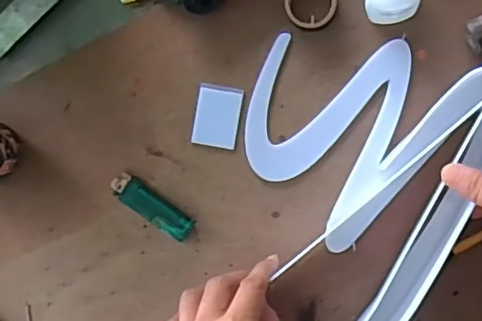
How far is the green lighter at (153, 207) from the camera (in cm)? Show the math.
Edges: (114, 178), (190, 235)
True size ≈ 8.4 cm
Size in the image = √((190 − 114)² + (235 − 178)²) = 95 px
Focal length ≈ 580 px
Distance from the camera = focal length × true size / size in the image = 580 × 8.4 / 95 = 51.3 cm
